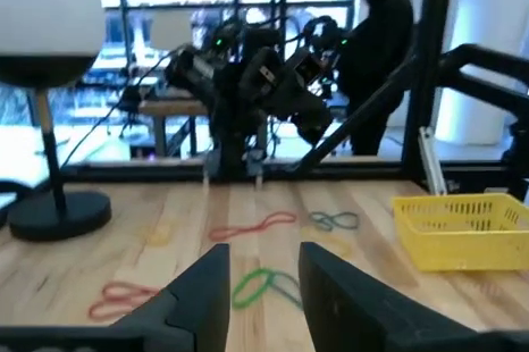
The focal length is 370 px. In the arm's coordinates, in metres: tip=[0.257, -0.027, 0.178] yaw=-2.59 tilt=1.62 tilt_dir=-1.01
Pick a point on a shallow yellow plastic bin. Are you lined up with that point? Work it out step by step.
Shallow yellow plastic bin: at (510, 241)
Spot straight below the gripper: below the picture
Offset right in the picture ≈ 0.292 m
Offset up in the picture ≈ 0.274 m
Picture right, in the arm's axes = (cos(yaw), sin(yaw)) = (cos(-2.59), sin(-2.59)) = (-0.852, -0.524)
Picture up, in the arm's axes = (-sin(yaw), cos(yaw)) = (0.524, -0.852)
Move = offset right × picture right + offset up × picture up = 0.292 × (-0.852, -0.524) + 0.274 × (0.524, -0.852) = (-0.105, -0.386) m
New position = tip + move = (0.257, -0.027) + (-0.105, -0.386) = (0.152, -0.413) m
Distance to move = √((-0.105)² + (-0.386)²) = 0.400 m
Lined up (within 0.02 m)? 0.400 ≥ 0.02, so no
